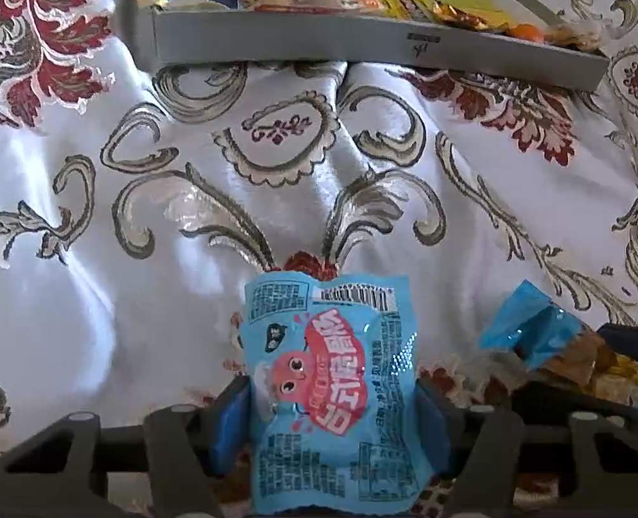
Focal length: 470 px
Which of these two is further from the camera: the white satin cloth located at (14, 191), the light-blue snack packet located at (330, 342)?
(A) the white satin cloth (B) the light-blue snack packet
A
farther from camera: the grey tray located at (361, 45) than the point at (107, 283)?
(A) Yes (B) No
A
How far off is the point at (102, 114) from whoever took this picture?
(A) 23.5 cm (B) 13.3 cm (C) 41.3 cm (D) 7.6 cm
A
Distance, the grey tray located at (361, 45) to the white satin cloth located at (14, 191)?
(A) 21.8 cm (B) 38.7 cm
A
